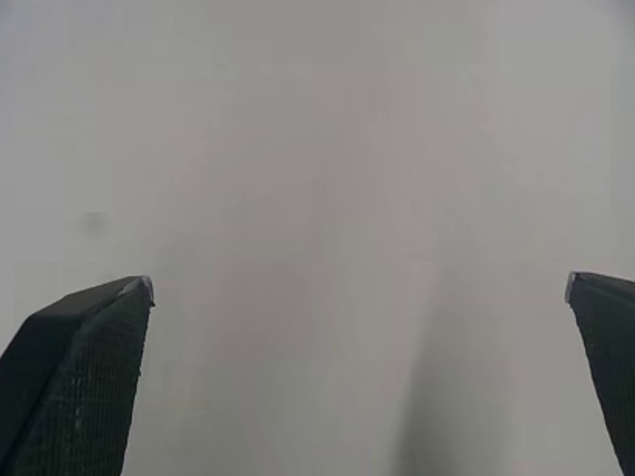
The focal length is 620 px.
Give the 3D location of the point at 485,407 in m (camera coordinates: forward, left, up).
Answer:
(0.156, -0.043, -0.043)

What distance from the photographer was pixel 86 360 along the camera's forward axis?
2.87 inches

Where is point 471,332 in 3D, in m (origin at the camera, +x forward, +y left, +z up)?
(0.170, -0.042, -0.026)

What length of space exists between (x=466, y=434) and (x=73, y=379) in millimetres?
110

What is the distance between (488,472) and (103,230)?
0.117 metres

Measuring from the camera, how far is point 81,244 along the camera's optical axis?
16.1cm

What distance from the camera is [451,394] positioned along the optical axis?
0.157 meters

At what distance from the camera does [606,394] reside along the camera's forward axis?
0.294 feet

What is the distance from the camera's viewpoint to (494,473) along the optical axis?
14.6cm

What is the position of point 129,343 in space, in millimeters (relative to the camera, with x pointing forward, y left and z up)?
(91, 28, -16)

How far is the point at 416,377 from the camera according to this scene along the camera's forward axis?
159 millimetres

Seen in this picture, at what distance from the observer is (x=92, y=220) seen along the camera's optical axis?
167 millimetres

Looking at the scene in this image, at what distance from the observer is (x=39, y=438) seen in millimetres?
61

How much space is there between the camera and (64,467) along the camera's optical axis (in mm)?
66
